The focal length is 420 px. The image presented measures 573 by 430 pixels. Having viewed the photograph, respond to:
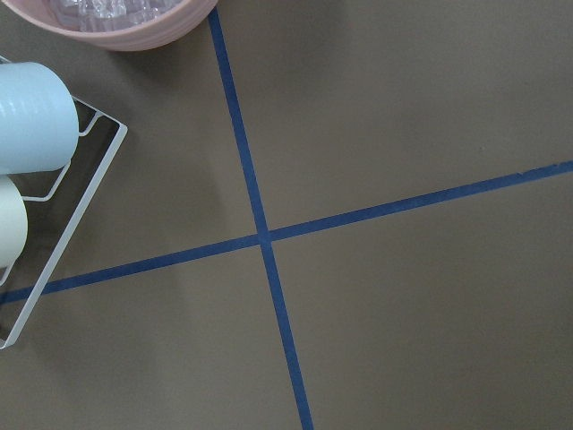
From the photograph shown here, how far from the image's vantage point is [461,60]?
0.37m

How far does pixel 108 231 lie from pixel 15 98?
14.6 cm

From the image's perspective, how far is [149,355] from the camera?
36.8cm

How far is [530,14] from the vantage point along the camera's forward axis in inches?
14.45

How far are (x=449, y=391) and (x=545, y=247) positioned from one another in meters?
0.15

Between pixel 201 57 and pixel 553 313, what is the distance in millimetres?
383

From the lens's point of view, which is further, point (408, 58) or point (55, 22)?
point (408, 58)

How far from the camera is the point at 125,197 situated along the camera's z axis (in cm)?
37.2

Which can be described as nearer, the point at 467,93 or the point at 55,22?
the point at 55,22

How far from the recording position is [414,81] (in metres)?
0.37

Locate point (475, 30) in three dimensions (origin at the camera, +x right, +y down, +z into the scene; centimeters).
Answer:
(16.7, -16.6, 36.8)

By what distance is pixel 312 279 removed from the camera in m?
0.37

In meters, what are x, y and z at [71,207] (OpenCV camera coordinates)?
(-0.193, -0.009, 0.372)

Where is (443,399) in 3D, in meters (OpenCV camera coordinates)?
(0.136, 0.158, 0.361)

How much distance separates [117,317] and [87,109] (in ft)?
0.61

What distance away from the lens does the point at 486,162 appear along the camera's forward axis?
365 millimetres

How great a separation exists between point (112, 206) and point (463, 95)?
0.33 m

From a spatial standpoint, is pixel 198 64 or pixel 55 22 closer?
pixel 55 22

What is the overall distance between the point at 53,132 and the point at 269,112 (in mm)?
174

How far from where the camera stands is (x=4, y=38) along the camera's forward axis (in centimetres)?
37.7

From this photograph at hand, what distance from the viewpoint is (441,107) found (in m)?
0.37
